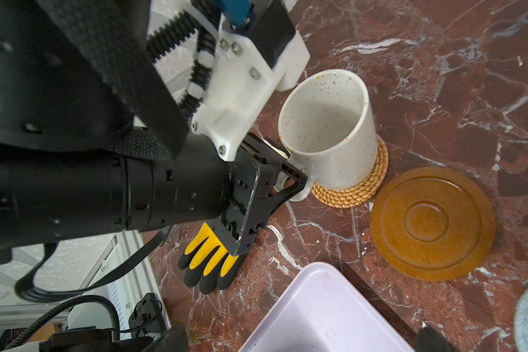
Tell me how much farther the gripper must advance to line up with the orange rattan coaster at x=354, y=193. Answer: 19.5 cm
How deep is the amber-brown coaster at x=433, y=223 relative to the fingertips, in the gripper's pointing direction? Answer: 13.7 cm
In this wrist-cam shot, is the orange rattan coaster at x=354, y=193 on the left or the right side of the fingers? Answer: right
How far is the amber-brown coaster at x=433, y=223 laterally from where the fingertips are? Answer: right by 14.0 cm
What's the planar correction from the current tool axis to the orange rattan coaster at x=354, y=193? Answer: right by 7.3 cm, down by 2.8 cm
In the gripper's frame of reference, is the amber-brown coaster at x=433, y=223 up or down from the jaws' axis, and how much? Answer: down by 3.4 cm
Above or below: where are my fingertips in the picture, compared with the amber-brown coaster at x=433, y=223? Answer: below
